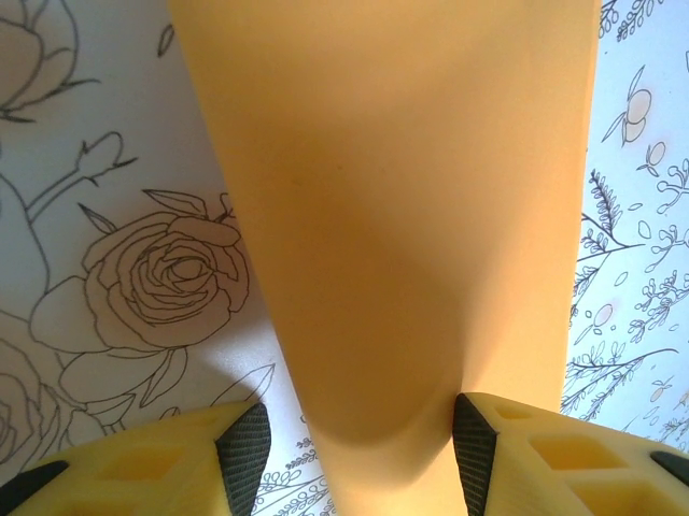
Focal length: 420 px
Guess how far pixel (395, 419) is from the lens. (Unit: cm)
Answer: ~10.3 cm
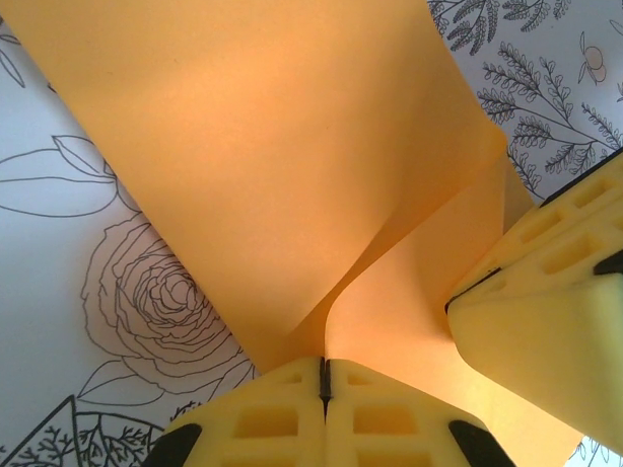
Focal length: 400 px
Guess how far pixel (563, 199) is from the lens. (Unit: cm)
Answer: ~9.2 cm
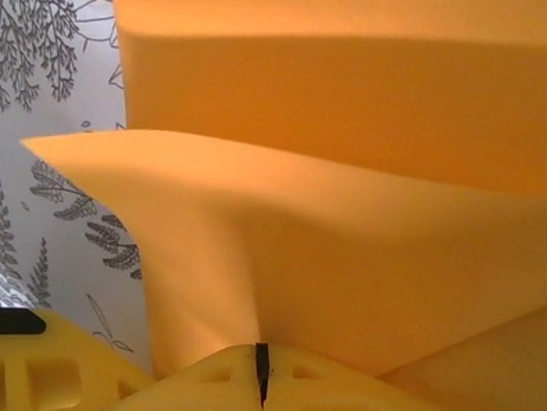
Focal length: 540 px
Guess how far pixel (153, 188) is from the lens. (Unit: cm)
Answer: ~9.8 cm
